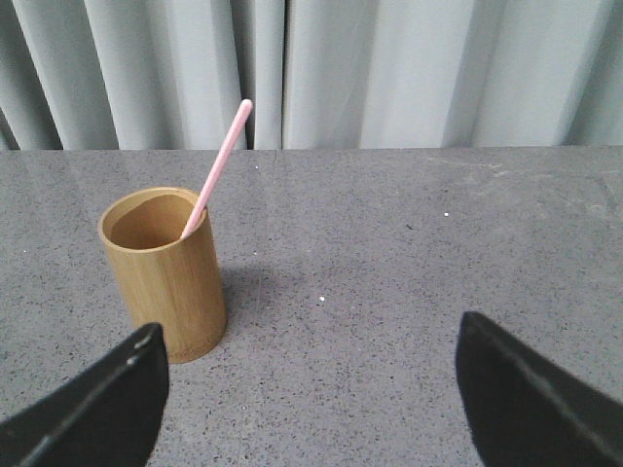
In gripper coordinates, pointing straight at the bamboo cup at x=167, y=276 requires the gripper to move down.
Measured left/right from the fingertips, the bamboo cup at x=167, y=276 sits 106 millimeters to the left.
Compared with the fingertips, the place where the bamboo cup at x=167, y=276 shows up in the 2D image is higher.
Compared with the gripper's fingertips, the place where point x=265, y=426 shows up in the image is lower.
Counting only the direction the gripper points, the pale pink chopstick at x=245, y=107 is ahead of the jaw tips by 233 millimeters.
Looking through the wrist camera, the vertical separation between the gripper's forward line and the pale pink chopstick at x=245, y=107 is 30 millimeters up.
